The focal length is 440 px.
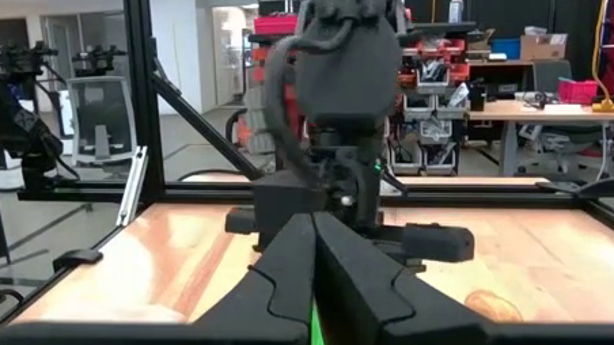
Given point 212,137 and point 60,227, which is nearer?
point 212,137

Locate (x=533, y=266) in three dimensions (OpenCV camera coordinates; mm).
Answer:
(266, 111, 552)

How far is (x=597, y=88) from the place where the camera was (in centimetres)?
241.3

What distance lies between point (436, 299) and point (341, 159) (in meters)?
0.239

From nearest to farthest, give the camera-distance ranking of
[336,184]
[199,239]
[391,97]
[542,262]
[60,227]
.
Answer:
[391,97] → [336,184] → [542,262] → [199,239] → [60,227]

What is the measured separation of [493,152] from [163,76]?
3066 mm

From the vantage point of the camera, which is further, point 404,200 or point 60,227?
point 60,227

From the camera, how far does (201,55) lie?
182.63 inches

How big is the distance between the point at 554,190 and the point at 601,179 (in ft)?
0.211

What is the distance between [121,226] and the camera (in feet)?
2.213

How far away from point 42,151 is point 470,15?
402.5 cm

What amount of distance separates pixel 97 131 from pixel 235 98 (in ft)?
6.322

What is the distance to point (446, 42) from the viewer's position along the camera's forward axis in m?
2.085

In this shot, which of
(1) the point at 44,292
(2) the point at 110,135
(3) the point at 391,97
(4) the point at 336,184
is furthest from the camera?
(2) the point at 110,135

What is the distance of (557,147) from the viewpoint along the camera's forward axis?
136.82 inches

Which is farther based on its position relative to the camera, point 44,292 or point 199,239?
point 199,239

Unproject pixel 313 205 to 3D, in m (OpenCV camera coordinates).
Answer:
(0.003, 0.020, 0.266)

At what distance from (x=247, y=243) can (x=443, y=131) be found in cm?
176.8

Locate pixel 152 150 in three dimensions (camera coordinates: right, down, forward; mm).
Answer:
(-273, -40, 756)

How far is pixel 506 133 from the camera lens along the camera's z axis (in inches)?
105.09

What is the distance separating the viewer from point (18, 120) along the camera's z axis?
70.7 centimetres

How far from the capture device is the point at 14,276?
2144 mm

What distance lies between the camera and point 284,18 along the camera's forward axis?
2531 mm
